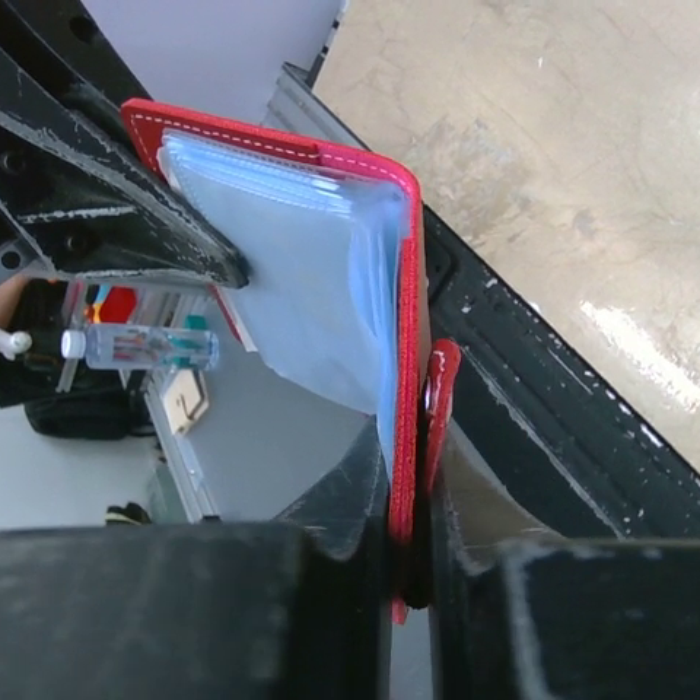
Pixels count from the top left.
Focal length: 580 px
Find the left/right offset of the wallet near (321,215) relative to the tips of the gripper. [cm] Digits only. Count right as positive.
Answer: -2.0
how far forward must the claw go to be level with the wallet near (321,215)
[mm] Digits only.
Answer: 27
